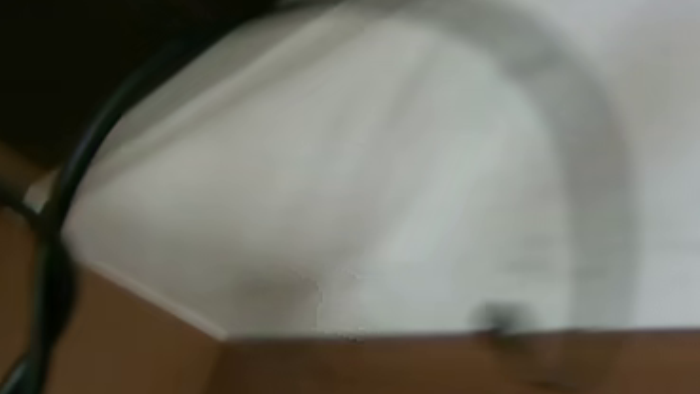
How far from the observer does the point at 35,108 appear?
3.031ft

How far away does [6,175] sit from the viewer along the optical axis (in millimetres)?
930

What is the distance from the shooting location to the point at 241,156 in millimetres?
515

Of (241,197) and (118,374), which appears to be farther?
(118,374)

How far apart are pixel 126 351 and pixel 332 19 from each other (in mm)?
760

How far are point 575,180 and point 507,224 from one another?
7.5 cm

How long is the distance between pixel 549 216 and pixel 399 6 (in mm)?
189

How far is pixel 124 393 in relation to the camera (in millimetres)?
932

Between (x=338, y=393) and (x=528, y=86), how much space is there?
52.7 centimetres

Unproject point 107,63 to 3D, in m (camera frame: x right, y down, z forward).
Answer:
(-0.378, -0.207, 0.979)

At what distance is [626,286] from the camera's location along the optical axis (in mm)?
472

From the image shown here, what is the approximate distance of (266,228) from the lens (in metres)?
0.616

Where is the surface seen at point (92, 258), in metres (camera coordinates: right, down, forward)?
(-0.395, 0.095, 0.944)

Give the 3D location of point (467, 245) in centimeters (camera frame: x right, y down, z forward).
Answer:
(9.6, 4.0, 50.0)

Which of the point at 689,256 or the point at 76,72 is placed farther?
the point at 76,72

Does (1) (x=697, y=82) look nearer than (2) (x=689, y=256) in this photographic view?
Yes

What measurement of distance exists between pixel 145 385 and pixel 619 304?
29.12 inches

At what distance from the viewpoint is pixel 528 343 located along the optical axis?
593 mm

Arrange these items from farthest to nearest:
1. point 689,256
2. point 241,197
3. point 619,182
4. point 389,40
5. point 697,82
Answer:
1. point 241,197
2. point 689,256
3. point 619,182
4. point 389,40
5. point 697,82

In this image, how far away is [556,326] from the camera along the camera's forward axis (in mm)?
573

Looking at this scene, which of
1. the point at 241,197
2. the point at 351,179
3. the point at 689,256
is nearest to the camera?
the point at 689,256

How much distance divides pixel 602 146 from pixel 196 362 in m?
0.838

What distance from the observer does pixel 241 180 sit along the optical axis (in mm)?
550
